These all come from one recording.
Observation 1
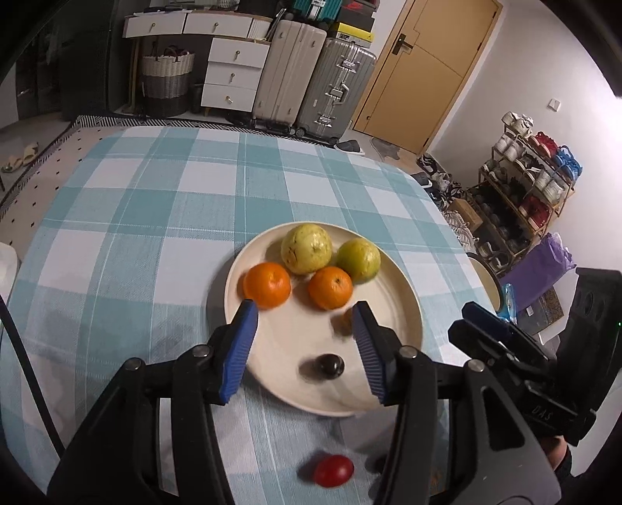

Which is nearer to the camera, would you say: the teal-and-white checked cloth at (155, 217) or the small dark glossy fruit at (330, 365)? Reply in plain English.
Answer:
The small dark glossy fruit, it seems.
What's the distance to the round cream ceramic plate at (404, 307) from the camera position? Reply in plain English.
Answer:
It's 9.6 in away.
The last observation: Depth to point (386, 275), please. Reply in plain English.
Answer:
Estimated at 10.6 in.
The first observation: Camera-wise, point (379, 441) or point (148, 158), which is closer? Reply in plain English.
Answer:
The closer one is point (379, 441).
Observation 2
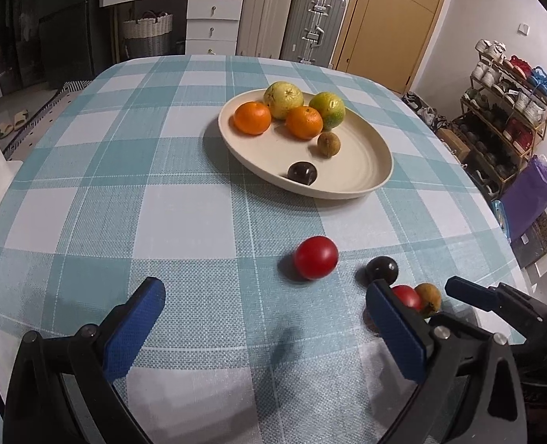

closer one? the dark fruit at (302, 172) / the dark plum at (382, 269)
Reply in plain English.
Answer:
The nearer one is the dark plum.
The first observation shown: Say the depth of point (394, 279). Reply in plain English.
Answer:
Around 10.4 in.
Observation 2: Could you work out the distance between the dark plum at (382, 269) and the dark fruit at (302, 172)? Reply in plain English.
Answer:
About 4.1 in, straight-line.
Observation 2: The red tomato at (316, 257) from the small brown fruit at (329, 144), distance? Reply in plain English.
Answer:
It's about 5.4 in.
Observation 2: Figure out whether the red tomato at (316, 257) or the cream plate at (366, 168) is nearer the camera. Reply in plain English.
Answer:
That's the red tomato.
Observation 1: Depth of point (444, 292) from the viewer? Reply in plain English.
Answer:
It's about 12.1 in away.
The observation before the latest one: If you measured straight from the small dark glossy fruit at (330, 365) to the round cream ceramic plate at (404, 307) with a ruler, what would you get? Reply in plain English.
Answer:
I get 4.7 in.
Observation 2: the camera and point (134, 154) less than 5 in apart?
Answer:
No.
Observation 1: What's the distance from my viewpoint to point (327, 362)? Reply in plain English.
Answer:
Looks like 6.9 in.
